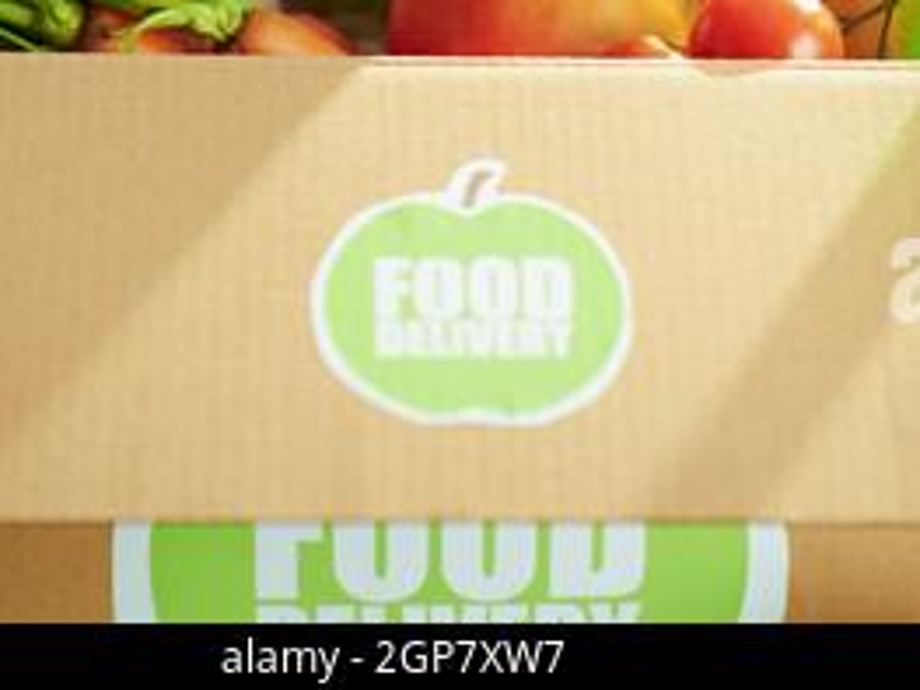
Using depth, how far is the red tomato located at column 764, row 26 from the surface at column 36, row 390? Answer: approx 26.7 cm
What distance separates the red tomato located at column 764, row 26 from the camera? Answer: 104.2 cm from the camera.
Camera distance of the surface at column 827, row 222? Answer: It's about 97.7 cm away.
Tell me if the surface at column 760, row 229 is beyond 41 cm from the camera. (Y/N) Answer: Y
